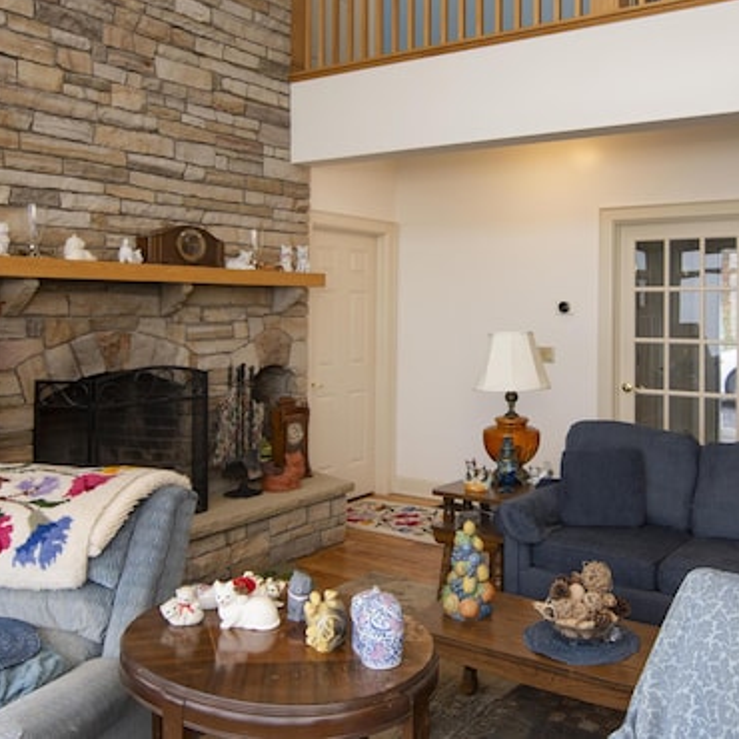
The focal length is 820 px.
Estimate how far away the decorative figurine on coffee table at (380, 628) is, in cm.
192.4
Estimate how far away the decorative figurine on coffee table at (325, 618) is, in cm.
201.0
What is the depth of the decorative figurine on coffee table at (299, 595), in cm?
216.4
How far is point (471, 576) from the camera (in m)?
2.670
